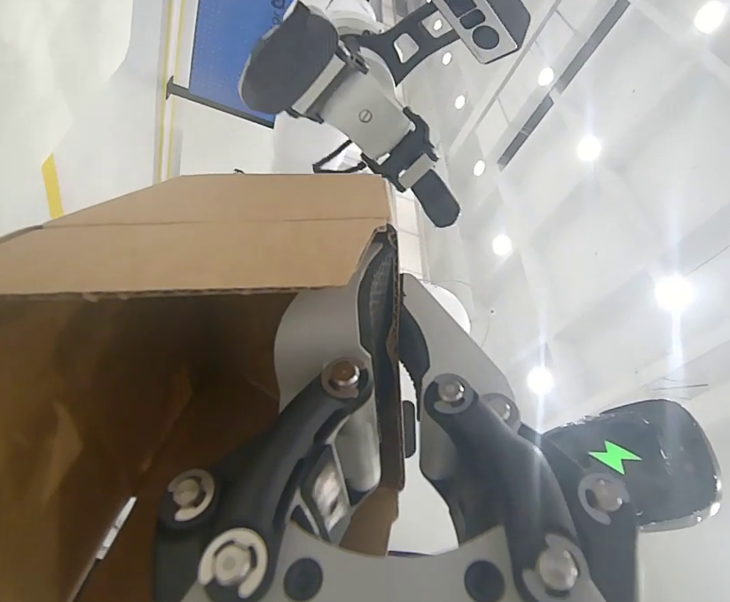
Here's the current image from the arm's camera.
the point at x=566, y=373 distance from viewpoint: 4.98 meters
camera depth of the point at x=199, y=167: 3.85 meters
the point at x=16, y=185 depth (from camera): 0.42 meters
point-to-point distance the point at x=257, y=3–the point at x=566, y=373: 4.81 meters
